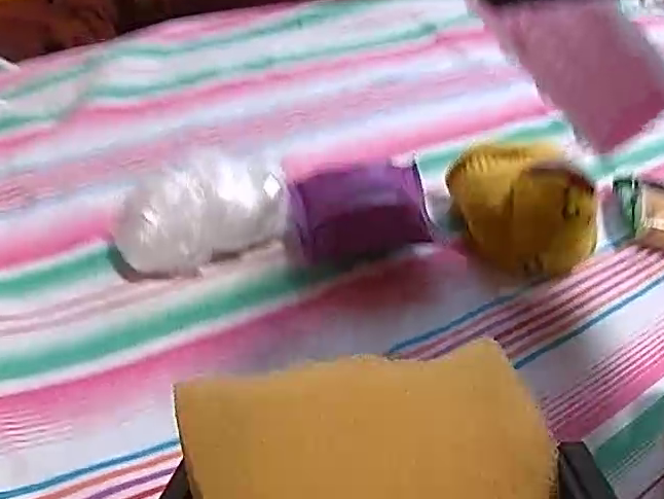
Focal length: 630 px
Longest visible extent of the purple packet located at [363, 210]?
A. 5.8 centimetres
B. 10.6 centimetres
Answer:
A. 5.8 centimetres
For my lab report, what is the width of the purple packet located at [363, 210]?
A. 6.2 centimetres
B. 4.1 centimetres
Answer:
B. 4.1 centimetres
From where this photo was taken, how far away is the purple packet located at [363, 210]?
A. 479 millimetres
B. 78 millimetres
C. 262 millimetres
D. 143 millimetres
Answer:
C. 262 millimetres
